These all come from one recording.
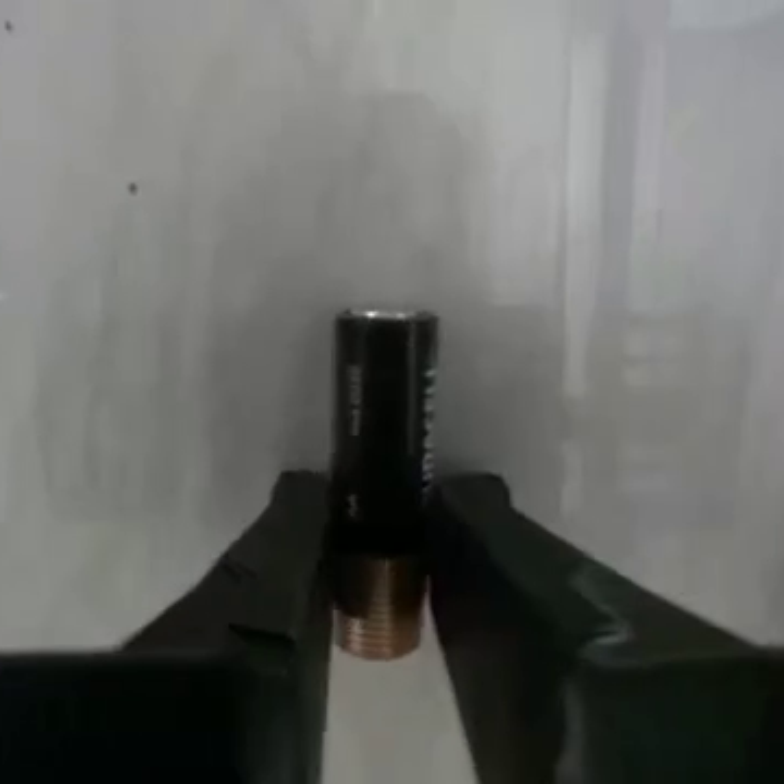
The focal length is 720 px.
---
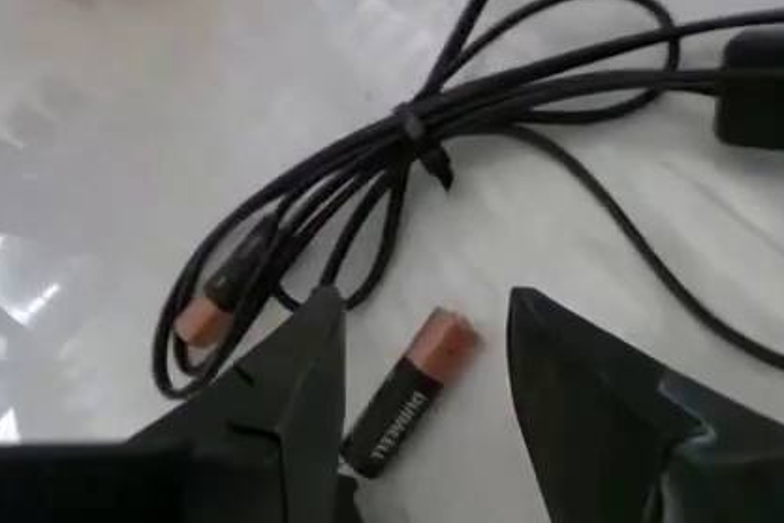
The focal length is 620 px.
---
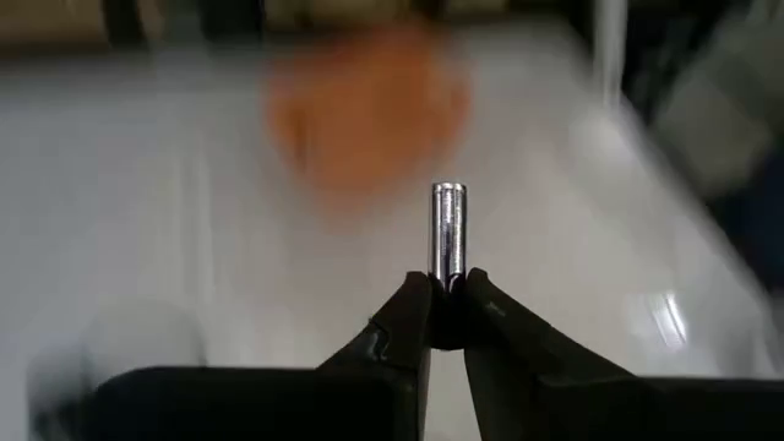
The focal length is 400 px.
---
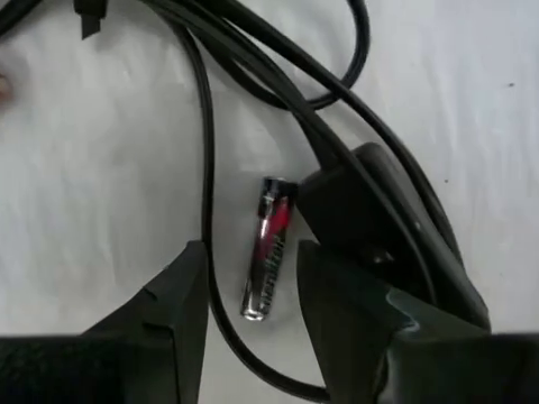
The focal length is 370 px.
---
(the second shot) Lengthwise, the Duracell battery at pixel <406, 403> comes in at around 5 centimeters.
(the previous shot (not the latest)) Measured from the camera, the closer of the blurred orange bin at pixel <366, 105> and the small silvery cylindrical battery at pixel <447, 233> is the small silvery cylindrical battery.
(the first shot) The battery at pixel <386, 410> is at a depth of 10 centimeters.
